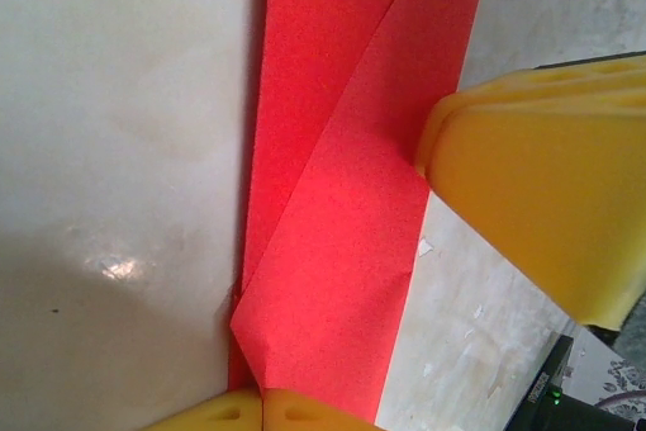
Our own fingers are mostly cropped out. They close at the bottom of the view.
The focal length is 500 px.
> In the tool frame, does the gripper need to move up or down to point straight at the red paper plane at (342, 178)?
For pointing at the red paper plane at (342, 178), the required vertical shift in gripper coordinates is up.
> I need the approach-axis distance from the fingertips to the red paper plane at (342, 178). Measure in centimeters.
The red paper plane at (342, 178) lies ahead of the gripper tips, along the gripper axis, by 2.0 centimeters.
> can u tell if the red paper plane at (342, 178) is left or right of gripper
Aligning the TCP with the red paper plane at (342, 178) requires a shift to the right.
